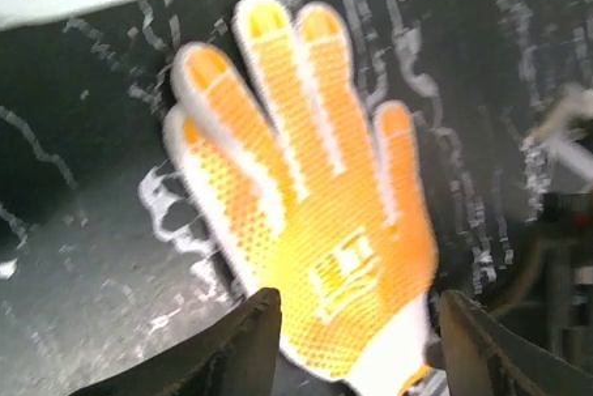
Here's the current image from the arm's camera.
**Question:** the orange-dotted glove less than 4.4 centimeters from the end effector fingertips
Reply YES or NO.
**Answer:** NO

